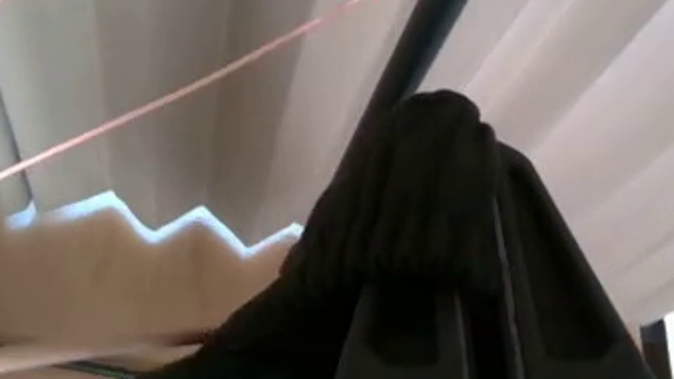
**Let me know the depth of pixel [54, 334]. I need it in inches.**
49.8 inches

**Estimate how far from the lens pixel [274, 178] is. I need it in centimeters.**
129.2 centimeters

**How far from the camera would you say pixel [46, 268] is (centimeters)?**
133.2 centimeters

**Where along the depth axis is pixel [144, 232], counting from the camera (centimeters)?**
143.4 centimeters

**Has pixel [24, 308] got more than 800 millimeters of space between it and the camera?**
Yes

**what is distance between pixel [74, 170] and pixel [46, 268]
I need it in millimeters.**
201 millimeters

